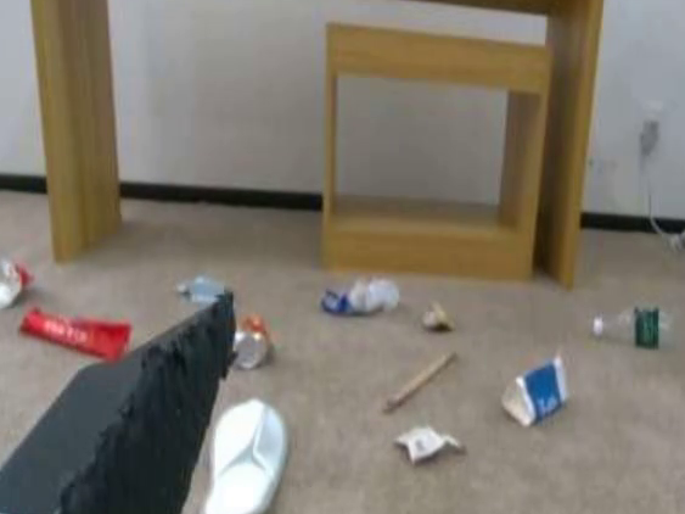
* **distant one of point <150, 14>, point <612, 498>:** point <150, 14>
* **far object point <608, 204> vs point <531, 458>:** point <608, 204>
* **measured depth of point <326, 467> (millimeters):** 852
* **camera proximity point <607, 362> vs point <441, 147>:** point <607, 362>
